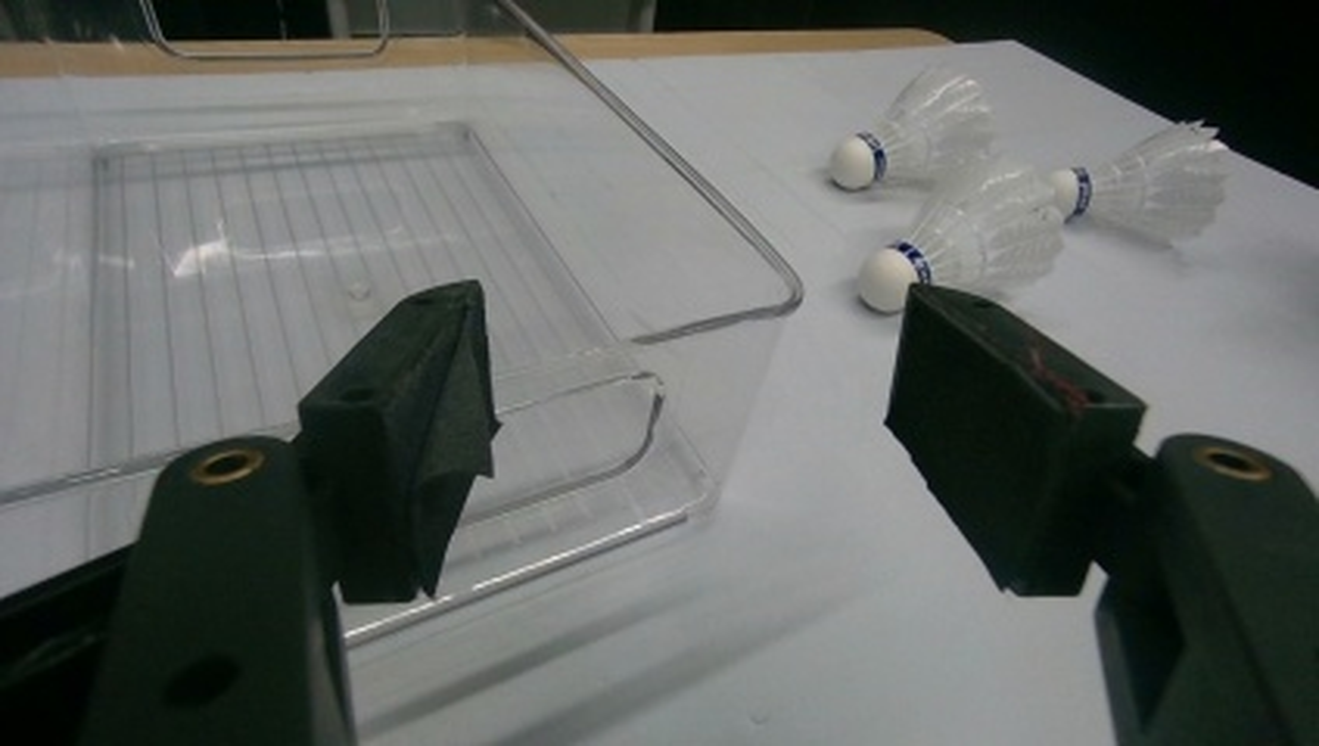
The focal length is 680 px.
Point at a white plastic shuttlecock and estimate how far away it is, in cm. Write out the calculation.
Pixel: (931, 135)
Edges: (831, 168), (984, 101)
Span in pixels = sqrt((984 - 831)^2 + (168 - 101)^2) = 167 px
Real span: about 8.5 cm
Distance = focal length * real span / span in pixels = 680 * 8.5 / 167 = 34.6 cm
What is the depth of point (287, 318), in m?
0.220
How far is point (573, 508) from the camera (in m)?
0.183
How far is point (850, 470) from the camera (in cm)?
21.1
